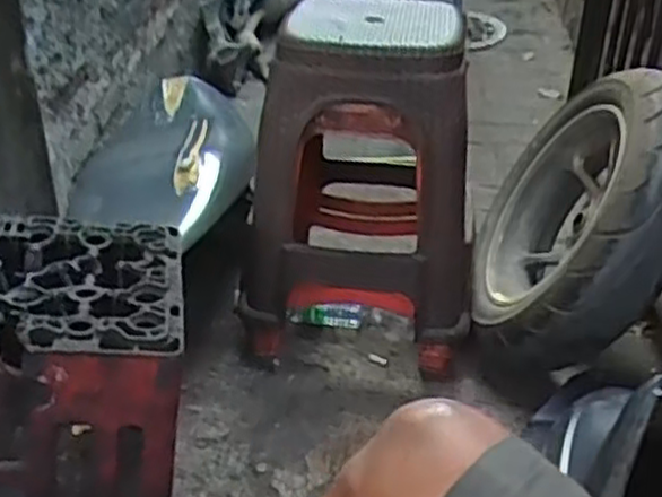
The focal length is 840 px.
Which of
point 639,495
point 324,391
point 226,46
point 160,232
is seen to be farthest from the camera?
point 226,46

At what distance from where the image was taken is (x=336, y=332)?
58.85 inches

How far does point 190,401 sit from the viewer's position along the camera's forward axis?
126.7 cm

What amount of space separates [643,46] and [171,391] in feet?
5.417

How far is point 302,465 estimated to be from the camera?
43.72 inches

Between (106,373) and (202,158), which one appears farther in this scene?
(202,158)

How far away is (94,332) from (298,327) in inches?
26.87

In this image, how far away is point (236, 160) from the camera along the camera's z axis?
1437mm

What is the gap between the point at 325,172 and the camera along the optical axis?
1.613m

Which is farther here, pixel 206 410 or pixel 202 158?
pixel 202 158

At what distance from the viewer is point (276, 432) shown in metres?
1.220

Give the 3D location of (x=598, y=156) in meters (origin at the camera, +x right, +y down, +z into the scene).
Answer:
(0.446, -0.154, 1.407)

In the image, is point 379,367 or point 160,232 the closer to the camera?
point 160,232

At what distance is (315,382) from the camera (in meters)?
1.348

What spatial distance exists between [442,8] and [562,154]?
32.9 centimetres

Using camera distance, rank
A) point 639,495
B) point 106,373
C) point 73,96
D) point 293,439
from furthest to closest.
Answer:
point 73,96 > point 293,439 > point 639,495 > point 106,373

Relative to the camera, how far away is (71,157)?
146.9cm

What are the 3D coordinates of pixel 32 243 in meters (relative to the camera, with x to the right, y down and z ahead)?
(-0.366, -0.006, 1.015)

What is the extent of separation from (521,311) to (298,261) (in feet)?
1.118

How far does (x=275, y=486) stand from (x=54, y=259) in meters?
0.392

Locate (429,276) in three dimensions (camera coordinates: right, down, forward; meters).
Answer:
(0.153, 0.043, 1.301)

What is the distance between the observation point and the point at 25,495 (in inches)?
34.66

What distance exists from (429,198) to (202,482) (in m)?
0.521
